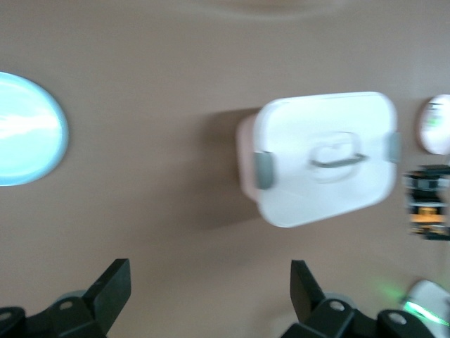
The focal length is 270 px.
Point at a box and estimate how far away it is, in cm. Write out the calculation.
Location: (320, 158)
Edges: (313, 95), (325, 218)
Size in pixels = sqrt((325 - 313)^2 + (218 - 95)^2) = 124 px
Physical size: about 24.1 cm
Depth = focal length * physical size / size in pixels = 270 * 24.1 / 124 = 52.5 cm
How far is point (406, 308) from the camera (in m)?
0.918
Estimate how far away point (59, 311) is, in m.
0.101
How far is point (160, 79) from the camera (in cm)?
53.8
